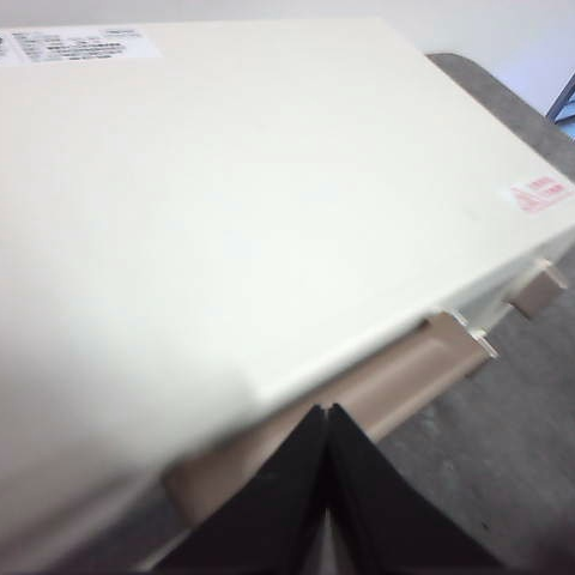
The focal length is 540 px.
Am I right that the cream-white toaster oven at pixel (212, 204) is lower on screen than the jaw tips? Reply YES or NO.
NO.

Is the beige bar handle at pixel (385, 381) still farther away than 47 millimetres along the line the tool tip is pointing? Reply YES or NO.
YES.

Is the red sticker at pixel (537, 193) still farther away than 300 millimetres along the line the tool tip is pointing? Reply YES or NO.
NO.

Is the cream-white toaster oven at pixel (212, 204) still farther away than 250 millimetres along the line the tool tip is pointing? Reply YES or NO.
NO.

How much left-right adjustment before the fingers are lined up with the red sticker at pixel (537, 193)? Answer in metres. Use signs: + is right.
0.112

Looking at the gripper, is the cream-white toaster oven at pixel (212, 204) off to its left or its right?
left

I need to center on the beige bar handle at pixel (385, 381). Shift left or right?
right

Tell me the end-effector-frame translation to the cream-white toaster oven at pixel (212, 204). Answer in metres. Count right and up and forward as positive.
-0.045, 0.028, 0.103

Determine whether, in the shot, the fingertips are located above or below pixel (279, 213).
Below.

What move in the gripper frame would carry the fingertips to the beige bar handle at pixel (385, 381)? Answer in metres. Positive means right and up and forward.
0.020, -0.032, 0.071

